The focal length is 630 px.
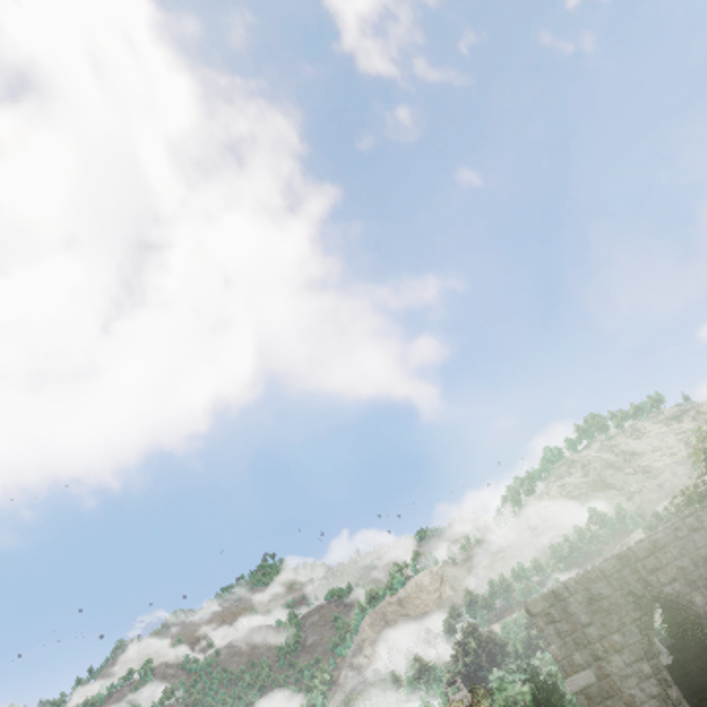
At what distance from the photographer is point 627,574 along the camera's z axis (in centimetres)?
1564

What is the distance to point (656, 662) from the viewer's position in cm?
1444

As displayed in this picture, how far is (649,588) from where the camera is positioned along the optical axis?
600 inches

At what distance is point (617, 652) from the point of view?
14848 millimetres

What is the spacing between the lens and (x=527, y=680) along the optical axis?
32.7 m

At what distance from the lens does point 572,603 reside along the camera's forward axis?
619 inches

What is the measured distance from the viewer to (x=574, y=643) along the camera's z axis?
15273 millimetres

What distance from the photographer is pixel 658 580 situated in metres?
15.3

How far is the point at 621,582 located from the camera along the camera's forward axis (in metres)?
15.6
